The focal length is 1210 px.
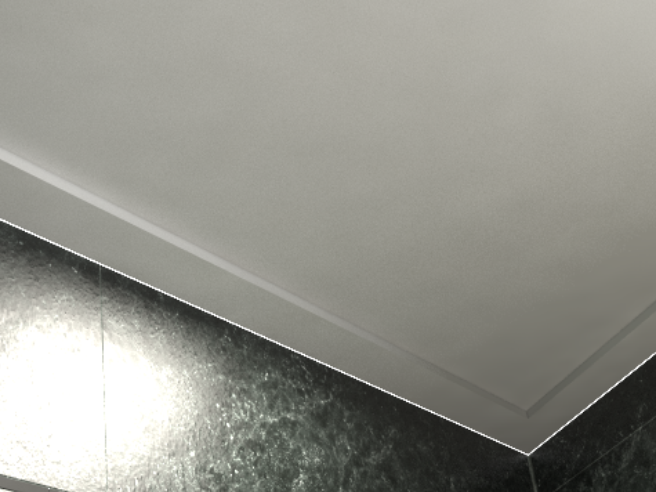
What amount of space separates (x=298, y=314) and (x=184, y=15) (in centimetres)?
110

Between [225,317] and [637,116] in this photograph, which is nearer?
[637,116]

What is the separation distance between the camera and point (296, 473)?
3157mm

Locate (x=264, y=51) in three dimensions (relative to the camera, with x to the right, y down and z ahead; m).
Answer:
(-0.12, -0.37, 2.43)

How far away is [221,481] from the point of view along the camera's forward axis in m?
2.92

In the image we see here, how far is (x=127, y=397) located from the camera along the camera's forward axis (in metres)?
2.81

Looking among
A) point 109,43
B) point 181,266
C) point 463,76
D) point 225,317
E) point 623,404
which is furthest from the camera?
point 623,404

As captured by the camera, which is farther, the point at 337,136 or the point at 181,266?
the point at 181,266

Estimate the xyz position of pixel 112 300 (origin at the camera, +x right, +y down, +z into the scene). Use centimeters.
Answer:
(-49, 13, 292)

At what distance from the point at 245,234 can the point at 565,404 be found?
148cm

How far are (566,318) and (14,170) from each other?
1619mm

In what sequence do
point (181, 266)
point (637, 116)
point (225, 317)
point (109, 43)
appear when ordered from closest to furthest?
point (109, 43)
point (637, 116)
point (181, 266)
point (225, 317)

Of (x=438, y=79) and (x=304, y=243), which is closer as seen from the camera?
(x=438, y=79)

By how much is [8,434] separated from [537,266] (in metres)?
1.42

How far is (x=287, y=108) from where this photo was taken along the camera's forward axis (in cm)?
258

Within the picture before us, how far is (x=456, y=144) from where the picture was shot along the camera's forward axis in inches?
108

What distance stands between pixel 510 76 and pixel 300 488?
1237mm

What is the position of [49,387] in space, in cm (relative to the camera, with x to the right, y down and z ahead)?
(-58, 30, 264)

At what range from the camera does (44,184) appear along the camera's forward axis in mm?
2672

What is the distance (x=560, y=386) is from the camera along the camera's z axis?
383 cm

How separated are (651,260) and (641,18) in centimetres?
98

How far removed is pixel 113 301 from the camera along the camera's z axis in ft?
9.57

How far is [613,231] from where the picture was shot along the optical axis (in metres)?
3.10
